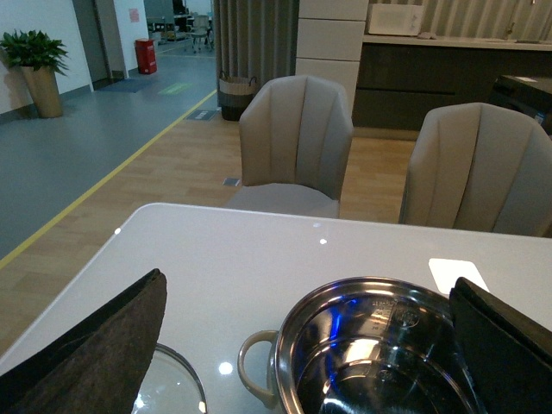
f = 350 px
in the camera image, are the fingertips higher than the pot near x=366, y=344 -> Yes.
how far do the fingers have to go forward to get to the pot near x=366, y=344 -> 8.0in.
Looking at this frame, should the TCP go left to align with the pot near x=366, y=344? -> No.
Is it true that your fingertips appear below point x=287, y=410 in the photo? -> No.
